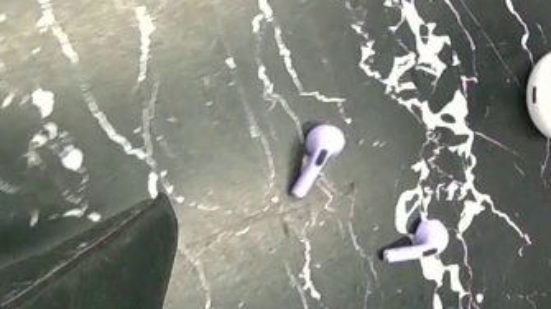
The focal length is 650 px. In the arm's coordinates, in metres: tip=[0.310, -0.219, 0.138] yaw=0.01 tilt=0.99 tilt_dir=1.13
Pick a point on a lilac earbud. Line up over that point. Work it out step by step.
Lilac earbud: pixel (318, 158)
Going straight down, the gripper lands at: (194, 176)
Offset right in the image ≈ 0.048 m
Offset up in the image ≈ 0.006 m
Image right, in the arm's axes = (cos(yaw), sin(yaw)) = (cos(0.01), sin(0.01)) = (1.000, 0.010)
Image up, in the arm's axes = (-sin(yaw), cos(yaw)) = (-0.010, 1.000)
Move = offset right · image right + offset up · image up = 0.048 · (1.000, 0.010) + 0.006 · (-0.010, 1.000) = (0.048, 0.006) m
Goal = tip + move = (0.310, -0.219) + (0.048, 0.006) = (0.358, -0.213) m
Distance to move = √(0.048² + 0.006²) = 0.048 m
Lined up before moving (within 0.02 m)? 0.048 ≥ 0.02, so no
